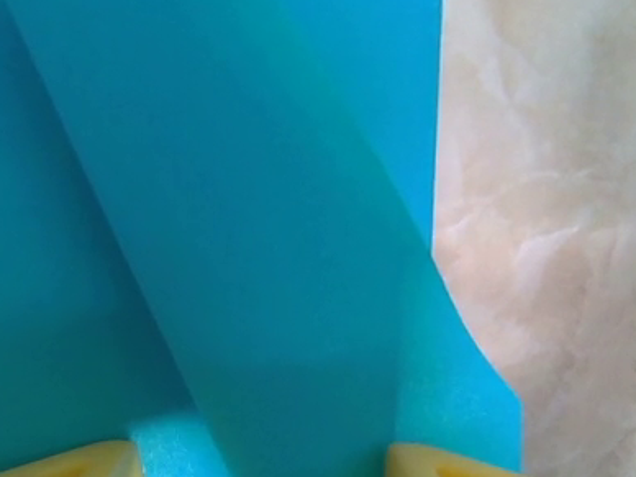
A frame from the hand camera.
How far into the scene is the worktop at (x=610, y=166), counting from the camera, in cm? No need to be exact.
15 cm
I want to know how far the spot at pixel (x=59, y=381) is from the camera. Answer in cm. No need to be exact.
8 cm
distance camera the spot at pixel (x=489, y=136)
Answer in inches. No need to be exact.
5 in
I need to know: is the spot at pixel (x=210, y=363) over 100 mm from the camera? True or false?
false
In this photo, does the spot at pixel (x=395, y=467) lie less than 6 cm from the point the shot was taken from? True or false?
false
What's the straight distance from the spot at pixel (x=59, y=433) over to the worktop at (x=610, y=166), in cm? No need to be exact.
13 cm
